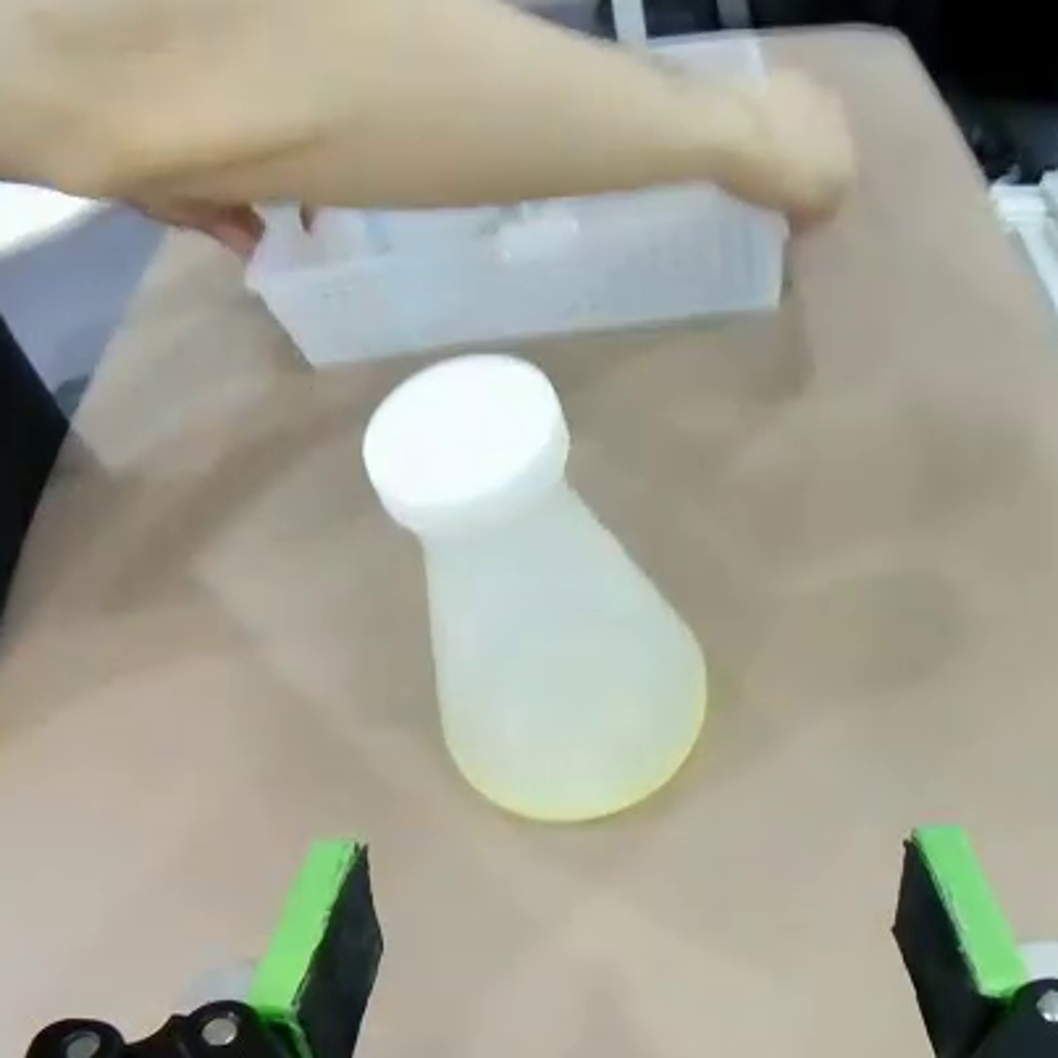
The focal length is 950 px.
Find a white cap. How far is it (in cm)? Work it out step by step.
Position in the image: (468, 442)
Edge pixels: (370, 474), (561, 410)
Size in pixels = √((561 - 370)² + (474 - 410)²) = 201 px
Real size ≈ 5.1 cm
Depth = focal length · real size / size in pixels = 950 · 5.1 / 201 = 24.1 cm
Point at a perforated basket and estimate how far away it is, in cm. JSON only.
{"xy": [379, 284], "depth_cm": 45.3}
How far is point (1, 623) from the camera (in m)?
0.444
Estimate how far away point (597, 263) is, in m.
0.449
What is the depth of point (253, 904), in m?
0.343
